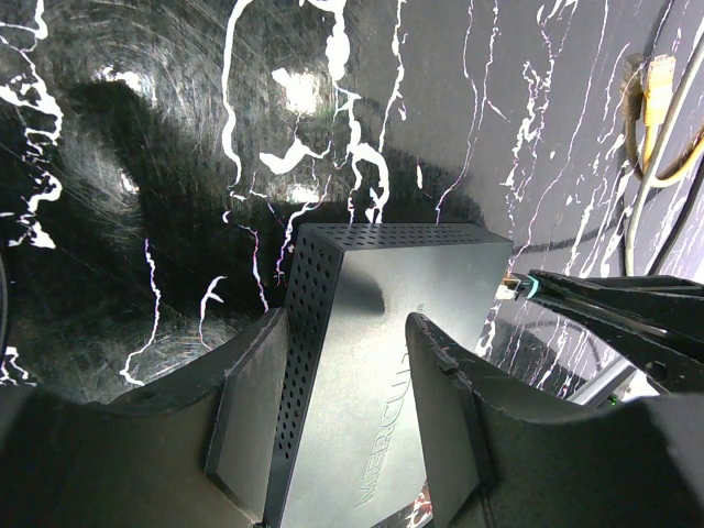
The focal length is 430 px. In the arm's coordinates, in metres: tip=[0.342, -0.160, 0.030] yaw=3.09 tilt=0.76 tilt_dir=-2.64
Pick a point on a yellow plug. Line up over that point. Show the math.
Yellow plug: at (661, 68)
Going straight down, the gripper lands at: (348, 323)
Offset right in the image ≈ 0.240 m
Offset up in the image ≈ 0.075 m
Image right, in the arm's axes = (cos(yaw), sin(yaw)) = (cos(3.09), sin(3.09)) = (-0.999, 0.052)
Image up, in the arm's axes = (-sin(yaw), cos(yaw)) = (-0.052, -0.999)
Move = offset right × image right + offset up × image up = 0.240 × (-0.999, 0.052) + 0.075 × (-0.052, -0.999) = (-0.244, -0.062) m
Target = tip + move = (0.342, -0.160) + (-0.244, -0.062) = (0.098, -0.222) m
Length of the move = √((-0.244)² + (-0.062)²) = 0.252 m
Lined up before the move (within 0.02 m)? 0.252 ≥ 0.02, so no
